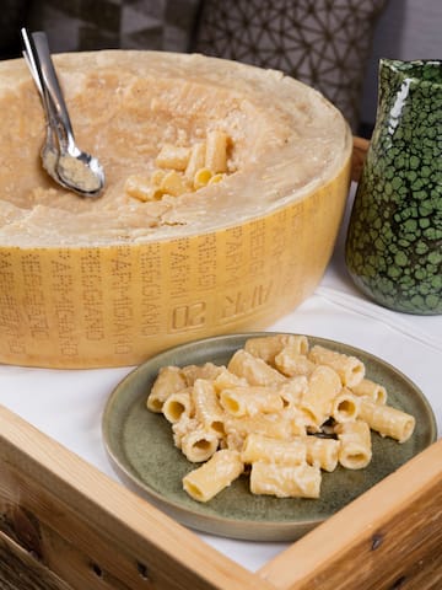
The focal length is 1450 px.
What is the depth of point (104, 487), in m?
0.989
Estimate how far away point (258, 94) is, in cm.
136.5
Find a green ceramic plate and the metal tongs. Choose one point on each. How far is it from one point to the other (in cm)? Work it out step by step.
Green ceramic plate: at (235, 503), depth: about 100.3 cm
Metal tongs: at (59, 125), depth: about 139.7 cm
Gap across the image: about 34.7 cm
Depth gap = 139.7 - 100.3 = 39.4 cm
Total distance = sqrt(gap across the image^2 + depth gap^2) = sqrt(34.7^2 + 39.4^2) = 52.5 cm
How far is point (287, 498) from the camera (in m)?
1.008
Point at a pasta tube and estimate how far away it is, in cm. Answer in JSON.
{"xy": [285, 479], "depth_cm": 100.6}
